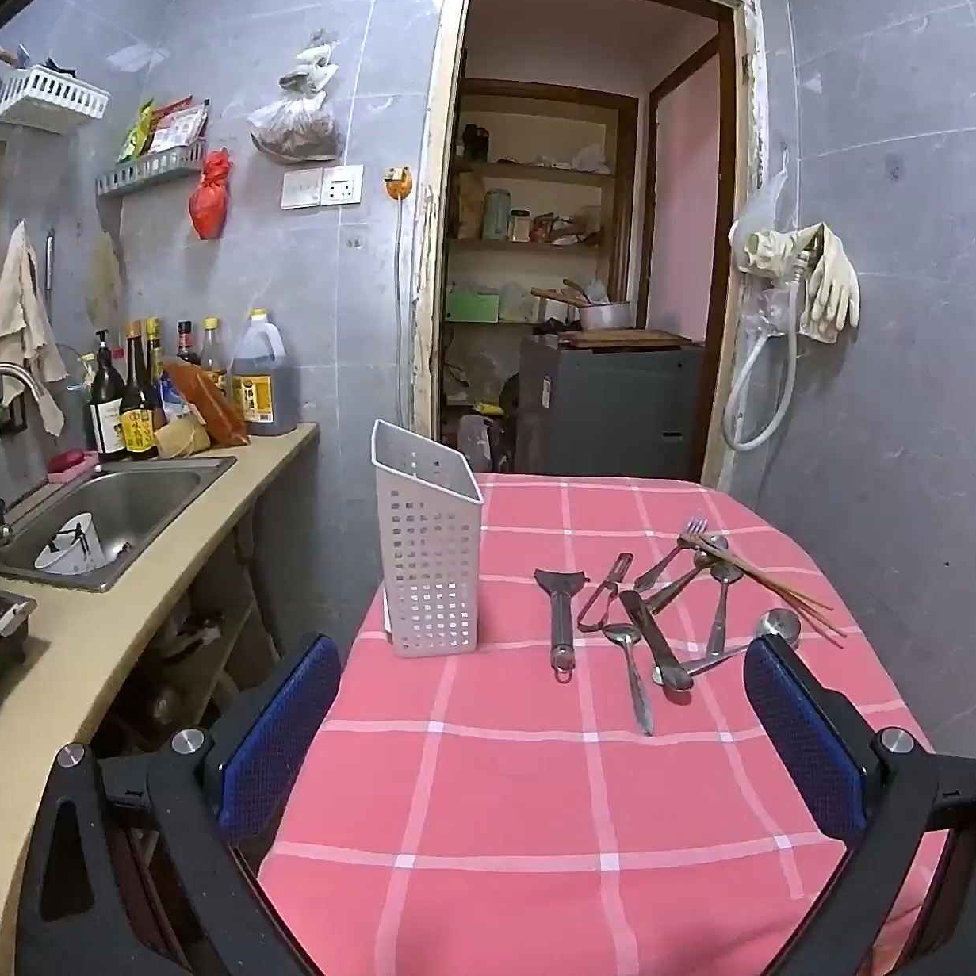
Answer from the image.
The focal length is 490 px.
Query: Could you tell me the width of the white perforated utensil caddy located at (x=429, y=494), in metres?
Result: 0.069 metres
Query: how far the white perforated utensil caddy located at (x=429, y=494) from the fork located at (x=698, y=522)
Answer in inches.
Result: 15.8 inches
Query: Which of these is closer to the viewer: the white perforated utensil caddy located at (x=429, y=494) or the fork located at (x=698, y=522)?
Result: the white perforated utensil caddy
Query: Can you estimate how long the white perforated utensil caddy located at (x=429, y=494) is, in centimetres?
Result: 18.4 centimetres
